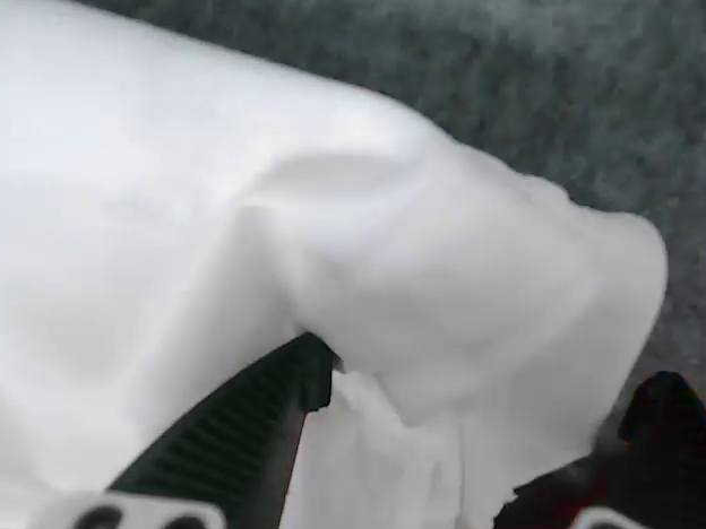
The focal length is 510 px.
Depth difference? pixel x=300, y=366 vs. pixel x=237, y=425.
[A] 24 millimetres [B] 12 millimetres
[A]
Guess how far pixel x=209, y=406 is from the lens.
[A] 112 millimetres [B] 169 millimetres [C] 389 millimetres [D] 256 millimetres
[A]
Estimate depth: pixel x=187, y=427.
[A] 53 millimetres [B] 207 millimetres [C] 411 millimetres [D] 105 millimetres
[D]
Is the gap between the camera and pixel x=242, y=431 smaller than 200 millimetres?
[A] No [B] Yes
[B]
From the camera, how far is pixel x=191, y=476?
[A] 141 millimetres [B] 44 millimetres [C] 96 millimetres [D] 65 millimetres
[C]
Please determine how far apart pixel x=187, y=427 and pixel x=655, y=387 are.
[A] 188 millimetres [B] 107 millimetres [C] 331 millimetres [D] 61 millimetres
[B]
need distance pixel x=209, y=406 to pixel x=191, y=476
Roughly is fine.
18 millimetres
